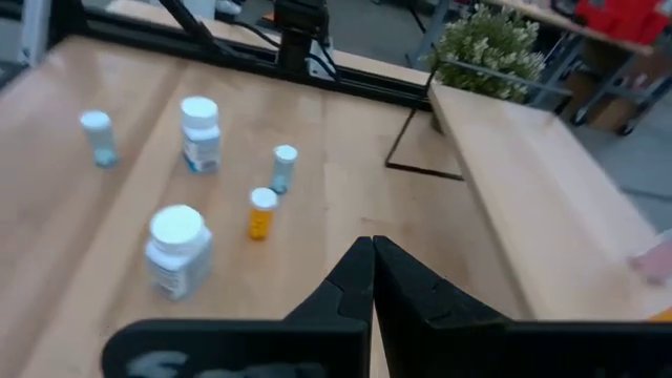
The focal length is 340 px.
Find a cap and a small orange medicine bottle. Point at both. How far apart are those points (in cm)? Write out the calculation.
Cap: at (200, 110), depth ≈ 37.8 cm
Small orange medicine bottle: at (263, 195), depth ≈ 34.8 cm
Offset across the image ≈ 12.2 cm
Depth offset = 37.8 − 34.8 = 3.0 cm
Total distance = √(offset across the image² + depth offset²) = √(12.2² + 3.0²) = 12.6 cm
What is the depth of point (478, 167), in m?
0.329
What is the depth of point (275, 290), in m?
0.346
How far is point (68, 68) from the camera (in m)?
0.496
